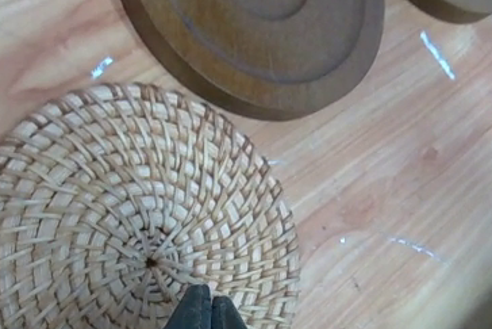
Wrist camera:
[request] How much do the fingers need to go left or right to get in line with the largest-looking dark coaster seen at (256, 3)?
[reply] From here, 14 mm right.
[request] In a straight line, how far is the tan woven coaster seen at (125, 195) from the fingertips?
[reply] About 43 mm from the tan woven coaster seen at (125, 195).
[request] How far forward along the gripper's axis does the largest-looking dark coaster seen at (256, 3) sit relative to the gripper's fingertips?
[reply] 99 mm more.
